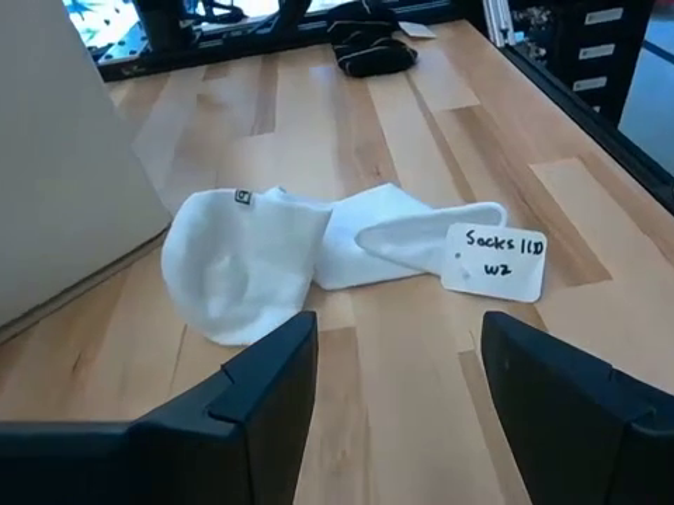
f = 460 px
<question>In cm, how far is the handwritten tag from the fingertips along x, y and z, given camera axes x forward, y left, z up? Positive values mean it lies in that axis's positive direction from the fingertips.</question>
<answer>(11.4, -5.8, 1.6)</answer>
<question>Locate the white sock relative to the gripper fingertips. Express the answer as x, y, z in cm on the camera axes x forward, y left, z up.</question>
<answer>(11.4, 6.0, 1.4)</answer>
